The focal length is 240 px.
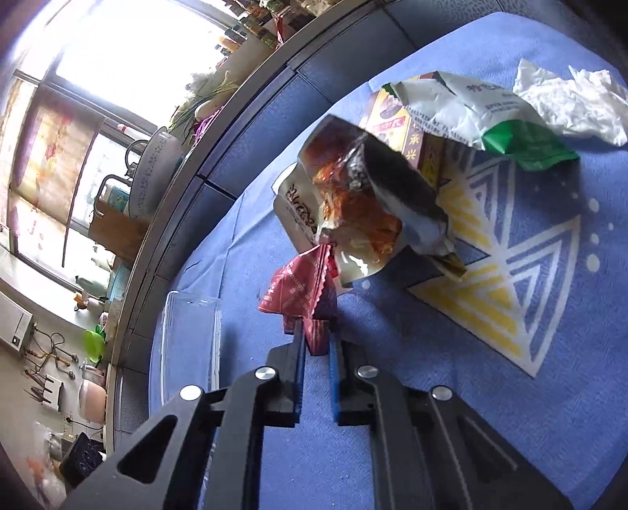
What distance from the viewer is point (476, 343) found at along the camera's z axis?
8.8cm

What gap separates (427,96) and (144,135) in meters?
1.295

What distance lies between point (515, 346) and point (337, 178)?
102 millimetres

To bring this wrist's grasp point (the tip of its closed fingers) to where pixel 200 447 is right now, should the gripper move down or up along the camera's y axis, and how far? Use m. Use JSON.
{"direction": "down", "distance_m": 0.017}

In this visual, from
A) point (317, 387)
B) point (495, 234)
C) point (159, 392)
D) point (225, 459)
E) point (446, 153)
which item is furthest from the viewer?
point (159, 392)

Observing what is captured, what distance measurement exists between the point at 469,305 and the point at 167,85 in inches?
54.02

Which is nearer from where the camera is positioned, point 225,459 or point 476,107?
point 225,459

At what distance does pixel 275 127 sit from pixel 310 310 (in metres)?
0.601

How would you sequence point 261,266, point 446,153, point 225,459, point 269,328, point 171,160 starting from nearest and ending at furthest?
point 225,459 < point 446,153 < point 269,328 < point 261,266 < point 171,160

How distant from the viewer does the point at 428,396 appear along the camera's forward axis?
0.064m

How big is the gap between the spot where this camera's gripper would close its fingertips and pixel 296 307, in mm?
22

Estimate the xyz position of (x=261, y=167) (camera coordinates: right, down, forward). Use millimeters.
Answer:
(-150, -277, 617)

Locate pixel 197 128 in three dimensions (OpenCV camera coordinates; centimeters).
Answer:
(-48.1, -56.2, 77.3)

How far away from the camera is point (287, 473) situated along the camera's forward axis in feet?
0.421

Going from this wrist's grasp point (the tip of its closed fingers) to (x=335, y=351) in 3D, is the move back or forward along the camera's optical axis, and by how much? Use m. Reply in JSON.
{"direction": "back", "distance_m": 0.035}

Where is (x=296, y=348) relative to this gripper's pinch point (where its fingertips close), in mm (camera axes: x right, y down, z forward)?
(-9, -3, -33)

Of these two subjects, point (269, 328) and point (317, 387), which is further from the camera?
point (269, 328)

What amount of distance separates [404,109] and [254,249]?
0.693 feet

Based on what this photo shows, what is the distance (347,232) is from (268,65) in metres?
0.616

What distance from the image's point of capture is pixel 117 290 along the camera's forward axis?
3.120 feet

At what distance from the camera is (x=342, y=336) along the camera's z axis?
0.146 meters

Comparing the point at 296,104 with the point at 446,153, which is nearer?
the point at 446,153

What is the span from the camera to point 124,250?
1016 millimetres

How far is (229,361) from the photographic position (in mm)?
232

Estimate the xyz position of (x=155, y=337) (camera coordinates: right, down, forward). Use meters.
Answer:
(-0.504, 0.218, 0.611)

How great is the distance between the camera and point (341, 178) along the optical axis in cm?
7.7

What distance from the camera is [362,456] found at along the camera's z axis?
10.1 cm
